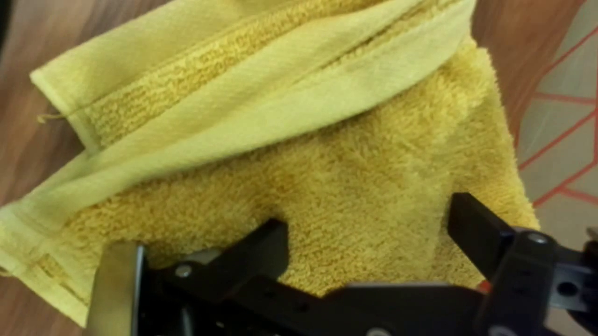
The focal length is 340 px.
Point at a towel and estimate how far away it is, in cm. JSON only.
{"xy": [345, 158], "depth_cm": 14.4}
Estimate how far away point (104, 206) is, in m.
0.118
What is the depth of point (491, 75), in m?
0.149
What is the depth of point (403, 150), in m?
0.143
